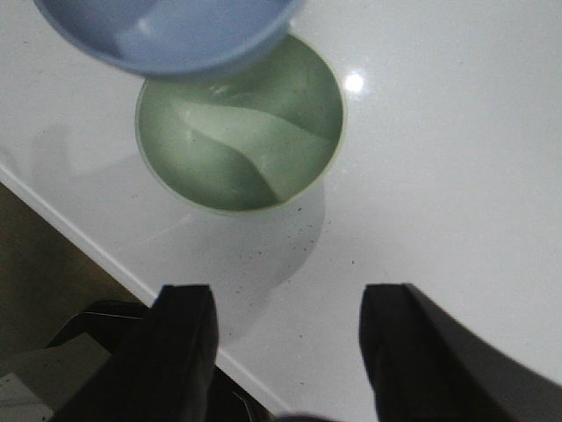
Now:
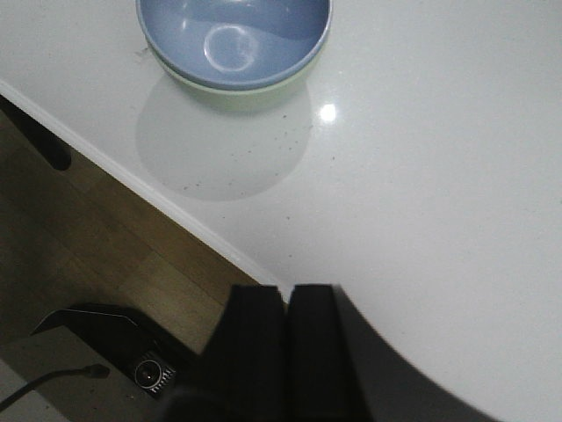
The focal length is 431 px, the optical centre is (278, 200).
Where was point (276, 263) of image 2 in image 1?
[286, 390]
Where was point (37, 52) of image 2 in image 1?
[32, 128]
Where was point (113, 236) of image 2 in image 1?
hidden
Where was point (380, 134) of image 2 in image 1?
[407, 233]
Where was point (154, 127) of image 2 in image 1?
[156, 222]
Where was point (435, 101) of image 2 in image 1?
[472, 193]
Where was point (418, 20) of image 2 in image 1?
[457, 88]
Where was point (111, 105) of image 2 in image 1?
[111, 194]
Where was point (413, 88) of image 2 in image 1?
[447, 175]
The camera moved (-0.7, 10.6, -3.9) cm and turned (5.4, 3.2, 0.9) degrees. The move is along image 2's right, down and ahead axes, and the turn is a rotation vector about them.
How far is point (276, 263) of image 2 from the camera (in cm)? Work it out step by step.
Same point in image 1: (286, 390)
Lens distortion: small
Without the rotation = (286, 390) rotated by (-5.4, -3.2, -0.9) degrees = (265, 441)
Shift in y = 441 - 263 = 178 px
Pixels from centre = 441 - 200 = 241 px
Depth = (focal length × move down - pixels from centre × move ahead) / shift = (431 × 10.6 - 241 × (-3.9)) / 178 = (4568.6 - (-939.9)) / 178 = 5508.5 / 178 = 30.9 cm
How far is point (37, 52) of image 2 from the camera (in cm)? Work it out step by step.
Same point in image 1: (32, 128)
Lens distortion: small
Without the rotation = (32, 128) rotated by (-5.4, -3.2, -0.9) degrees = (1, 172)
Shift in y = 172 - 52 = 120 px
Pixels from centre = 172 - 200 = -28 px
Depth = (focal length × move down - pixels from centre × move ahead) / shift = (431 × 10.6 - (-28) × (-3.9)) / 120 = (4568.6 - 109.2) / 120 = 4459.4 / 120 = 37.2 cm
